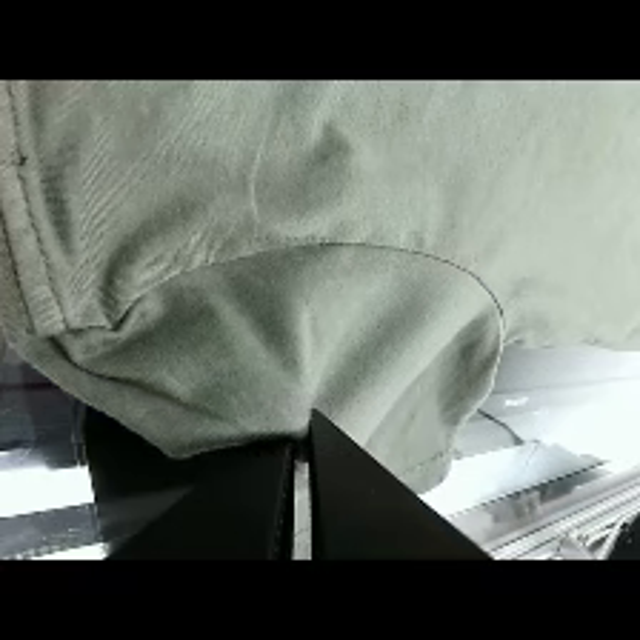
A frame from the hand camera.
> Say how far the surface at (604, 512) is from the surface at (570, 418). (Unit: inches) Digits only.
6.8
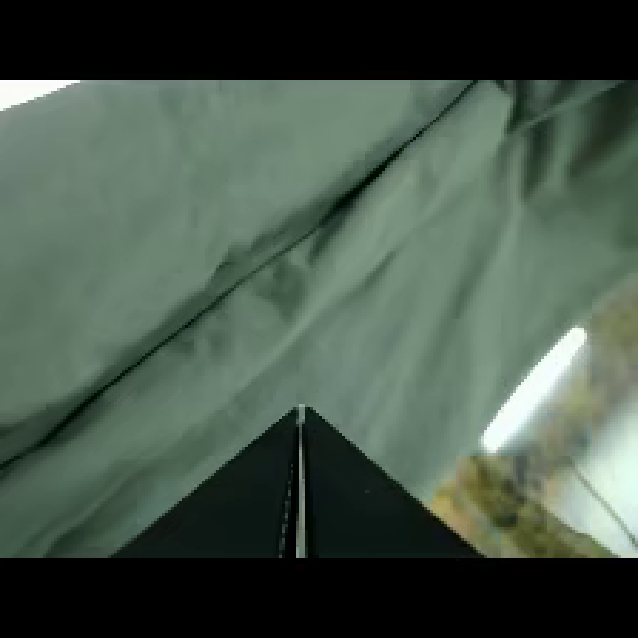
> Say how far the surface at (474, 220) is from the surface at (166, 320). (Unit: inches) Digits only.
8.0
